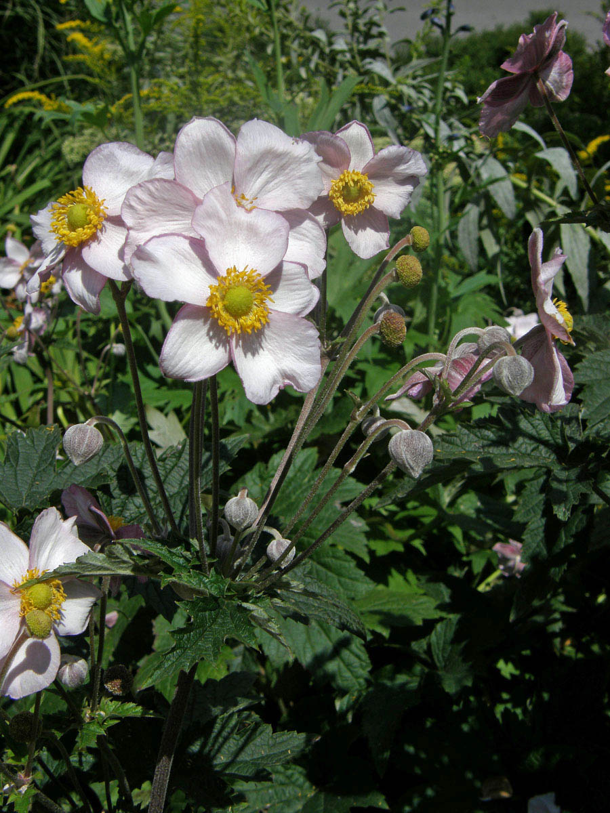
The pink-tinged petal located at <277, 357> is approximately 29 millimeters in width.
Edge to edge, the pale pink anemone flower located at <234, 299> spans 64 millimeters.
Based on the photo, the length of the green plant stalk located at <137, 397> is estimated at 92 millimeters.
Between the wilted purple flower located at <526, 78> and the pale pink anemone flower located at <234, 299>, the lens is nearest to the pale pink anemone flower.
Physically, the faded pink flower located at <543, 334> is about 64 millimeters in length.
From the lens, the faded pink flower located at <543, 334> is about 290 millimeters away.
